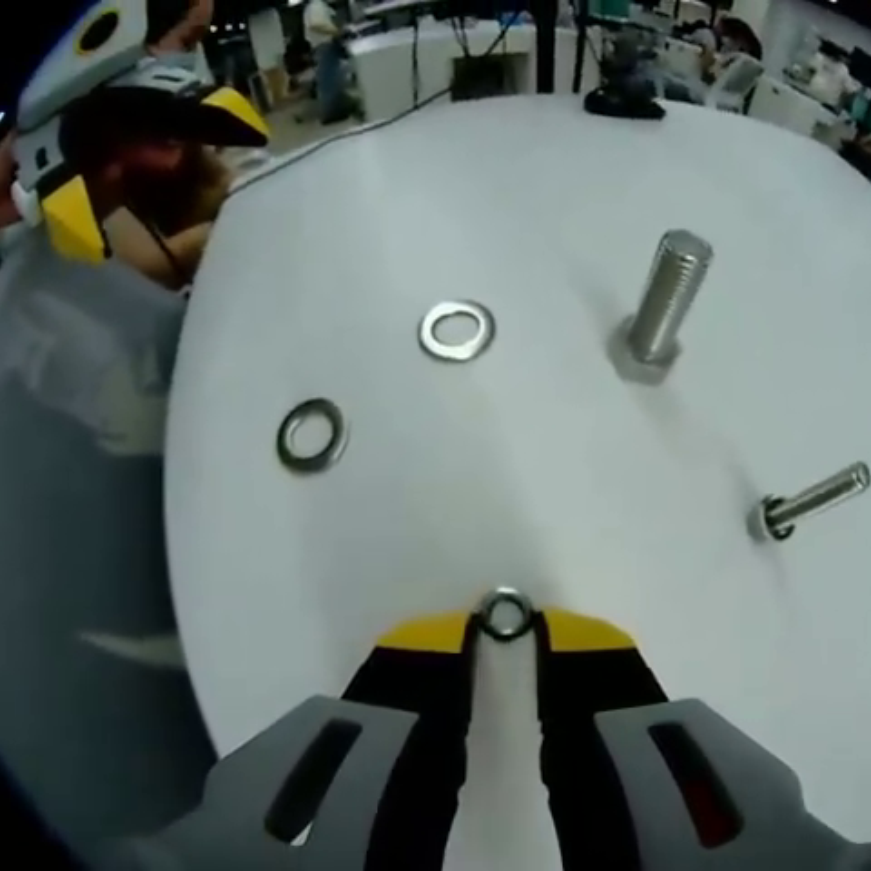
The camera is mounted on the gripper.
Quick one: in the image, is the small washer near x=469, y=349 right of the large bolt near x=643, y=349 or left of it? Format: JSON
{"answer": "left"}
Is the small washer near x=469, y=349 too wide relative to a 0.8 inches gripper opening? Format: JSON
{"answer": true}
